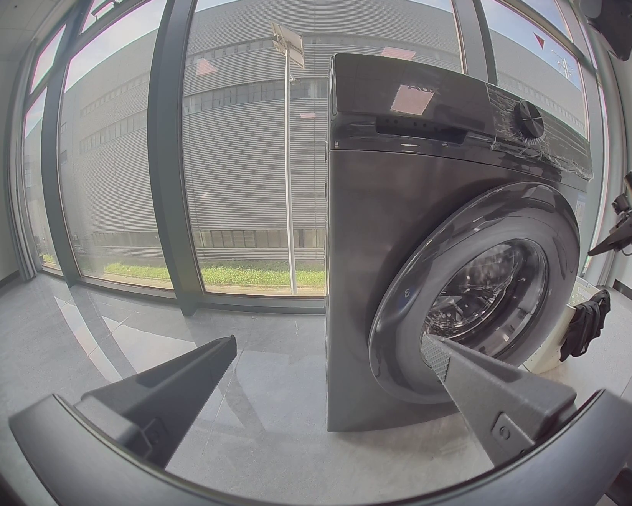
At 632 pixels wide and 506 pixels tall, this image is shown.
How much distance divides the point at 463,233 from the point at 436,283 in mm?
75

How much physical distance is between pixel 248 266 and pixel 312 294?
0.365 meters

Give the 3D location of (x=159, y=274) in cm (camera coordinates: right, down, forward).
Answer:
(-97.4, 14.9, 106.2)

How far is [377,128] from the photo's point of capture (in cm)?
19.2

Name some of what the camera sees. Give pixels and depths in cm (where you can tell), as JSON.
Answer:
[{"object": "washing machine", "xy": [387, 252], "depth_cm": 25.2}, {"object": "floor", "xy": [279, 404], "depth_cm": 57.6}, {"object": "dark garment", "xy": [584, 323]}, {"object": "laundry basket", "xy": [552, 345]}]

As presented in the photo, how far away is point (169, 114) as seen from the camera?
0.662 metres

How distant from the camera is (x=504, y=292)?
1.206 feet

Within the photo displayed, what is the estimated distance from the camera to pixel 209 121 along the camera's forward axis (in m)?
0.748

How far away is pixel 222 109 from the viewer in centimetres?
72.8

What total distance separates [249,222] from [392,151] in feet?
2.725

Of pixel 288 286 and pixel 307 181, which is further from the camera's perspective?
pixel 288 286

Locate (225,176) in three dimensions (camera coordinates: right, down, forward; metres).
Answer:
(-0.426, -0.350, 0.846)

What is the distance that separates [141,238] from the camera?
97.4 cm

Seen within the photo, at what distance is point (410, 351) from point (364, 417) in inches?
12.18

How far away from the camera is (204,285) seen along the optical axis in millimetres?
1073

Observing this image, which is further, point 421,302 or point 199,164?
point 199,164

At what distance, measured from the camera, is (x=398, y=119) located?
181mm

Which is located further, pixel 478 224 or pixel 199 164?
pixel 199 164
